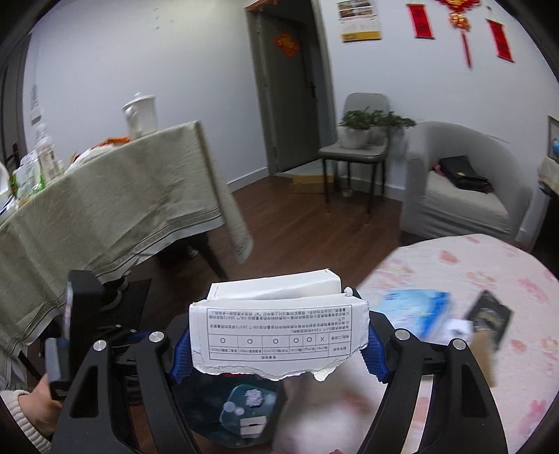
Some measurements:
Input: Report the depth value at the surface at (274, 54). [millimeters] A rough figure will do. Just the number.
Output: 1717
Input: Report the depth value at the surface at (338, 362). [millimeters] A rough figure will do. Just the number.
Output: 76
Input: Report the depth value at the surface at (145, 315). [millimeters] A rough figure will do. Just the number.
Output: 847
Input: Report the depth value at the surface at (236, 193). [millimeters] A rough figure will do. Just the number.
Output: 2026
